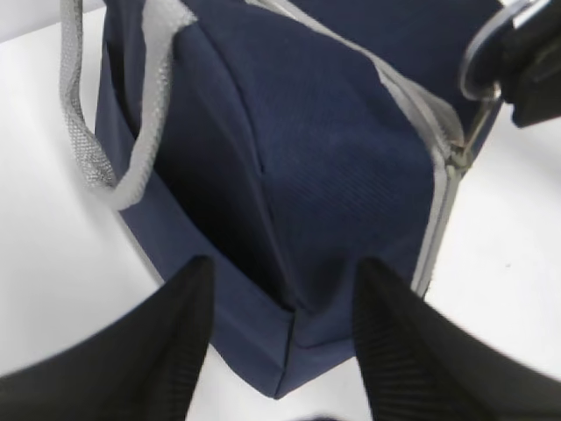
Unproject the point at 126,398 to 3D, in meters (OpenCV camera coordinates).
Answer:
(-0.020, 0.026, 0.055)

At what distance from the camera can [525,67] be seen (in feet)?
0.39

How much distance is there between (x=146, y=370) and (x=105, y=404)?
0.038 ft

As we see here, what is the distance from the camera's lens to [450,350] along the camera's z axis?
74 mm

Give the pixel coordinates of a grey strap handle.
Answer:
(84, 140)

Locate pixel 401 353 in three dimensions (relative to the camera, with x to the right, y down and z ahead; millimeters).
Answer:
(23, 30, 84)

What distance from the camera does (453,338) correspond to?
7.9 cm

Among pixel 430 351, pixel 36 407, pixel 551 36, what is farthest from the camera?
pixel 551 36

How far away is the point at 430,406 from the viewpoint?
69 millimetres

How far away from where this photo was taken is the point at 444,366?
0.225 feet

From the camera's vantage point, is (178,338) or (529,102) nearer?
(178,338)

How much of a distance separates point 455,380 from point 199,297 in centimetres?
5.9

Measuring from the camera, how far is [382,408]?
96mm

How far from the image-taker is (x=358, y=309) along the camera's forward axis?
11.5cm

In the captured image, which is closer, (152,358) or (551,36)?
(152,358)

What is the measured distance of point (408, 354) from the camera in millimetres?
80

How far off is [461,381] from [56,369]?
5.9 cm

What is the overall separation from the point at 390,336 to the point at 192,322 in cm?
4.3
